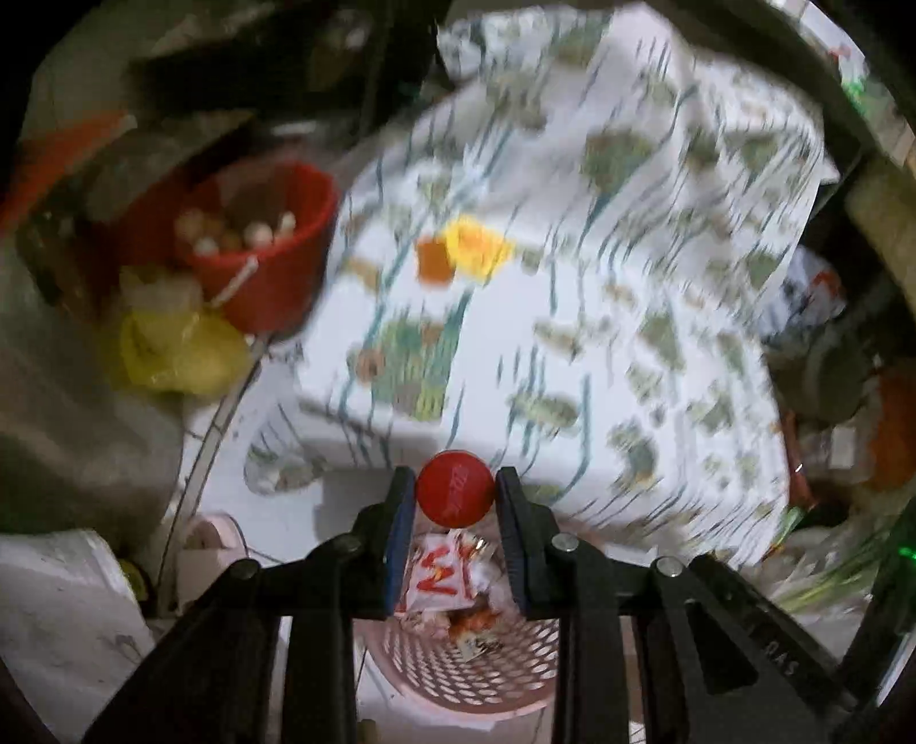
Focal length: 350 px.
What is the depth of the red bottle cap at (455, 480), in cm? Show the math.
Actual size ≈ 2.9 cm
Edges: (455, 450), (455, 528)
Apparent size = 528 − 450 = 78 px
Depth = focal length × actual size / apparent size = 350 × 2.9 / 78 = 13.0 cm
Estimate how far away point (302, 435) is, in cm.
22.6
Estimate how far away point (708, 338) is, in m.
0.349
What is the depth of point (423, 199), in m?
0.272
